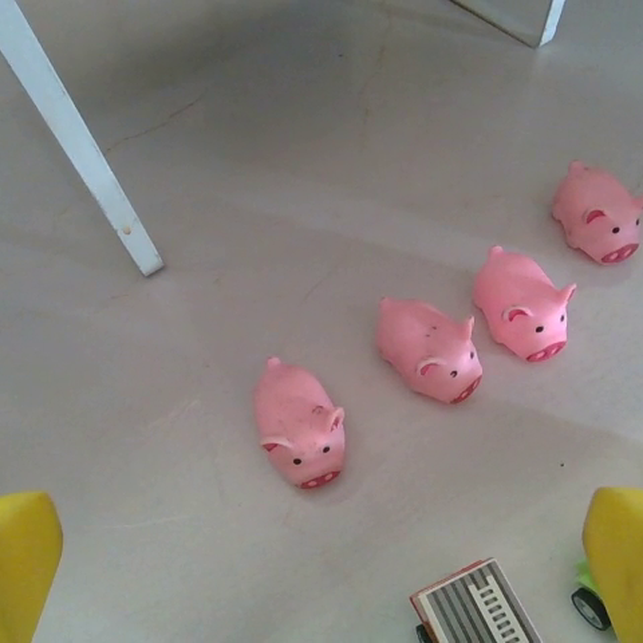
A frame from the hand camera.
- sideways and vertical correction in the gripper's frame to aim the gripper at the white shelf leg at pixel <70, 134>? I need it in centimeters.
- Left by 9 centimeters; up by 5 centimeters
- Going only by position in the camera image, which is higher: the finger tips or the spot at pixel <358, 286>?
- The spot at pixel <358, 286>
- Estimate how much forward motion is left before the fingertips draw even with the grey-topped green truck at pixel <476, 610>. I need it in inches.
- 1 inch
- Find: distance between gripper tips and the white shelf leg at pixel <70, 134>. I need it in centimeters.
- 17 centimeters
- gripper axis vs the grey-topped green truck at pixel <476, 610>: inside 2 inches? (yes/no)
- No
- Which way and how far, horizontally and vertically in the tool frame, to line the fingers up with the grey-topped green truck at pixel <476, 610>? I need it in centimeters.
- Right by 4 centimeters; down by 7 centimeters
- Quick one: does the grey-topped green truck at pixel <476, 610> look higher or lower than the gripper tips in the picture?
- Lower
